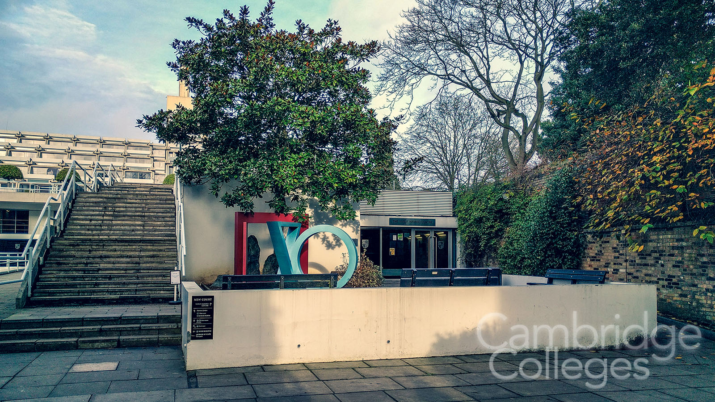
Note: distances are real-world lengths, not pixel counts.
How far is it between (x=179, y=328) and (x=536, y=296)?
6.14 meters

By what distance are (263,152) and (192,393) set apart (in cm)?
767

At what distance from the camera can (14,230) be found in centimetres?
3538

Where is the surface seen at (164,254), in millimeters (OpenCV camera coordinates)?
(-5038, 1395, 12703)

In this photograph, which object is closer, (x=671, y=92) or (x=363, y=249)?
(x=671, y=92)

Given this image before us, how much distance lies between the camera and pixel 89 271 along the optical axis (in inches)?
450

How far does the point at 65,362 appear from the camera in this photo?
6.86m

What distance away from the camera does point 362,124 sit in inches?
499

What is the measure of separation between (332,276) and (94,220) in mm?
9858

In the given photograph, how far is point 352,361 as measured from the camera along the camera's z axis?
7.21 metres

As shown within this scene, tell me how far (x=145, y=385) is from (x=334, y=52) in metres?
9.83

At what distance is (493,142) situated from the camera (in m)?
29.2

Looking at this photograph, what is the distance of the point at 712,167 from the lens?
9.24 metres

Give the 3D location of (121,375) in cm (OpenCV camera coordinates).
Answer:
(-299, 222, 617)

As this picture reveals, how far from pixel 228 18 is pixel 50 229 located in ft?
23.7

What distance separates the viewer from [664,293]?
33.9ft

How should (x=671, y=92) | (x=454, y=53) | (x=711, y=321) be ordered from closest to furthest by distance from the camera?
(x=711, y=321) < (x=671, y=92) < (x=454, y=53)

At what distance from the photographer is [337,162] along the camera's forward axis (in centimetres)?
1234

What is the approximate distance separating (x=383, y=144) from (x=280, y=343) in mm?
8033

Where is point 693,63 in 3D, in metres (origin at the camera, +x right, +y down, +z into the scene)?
(9.24, -3.79, 13.36)

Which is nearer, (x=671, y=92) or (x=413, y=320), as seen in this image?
(x=413, y=320)

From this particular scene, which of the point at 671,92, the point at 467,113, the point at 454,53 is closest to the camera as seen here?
the point at 671,92

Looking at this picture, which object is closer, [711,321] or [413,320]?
[413,320]
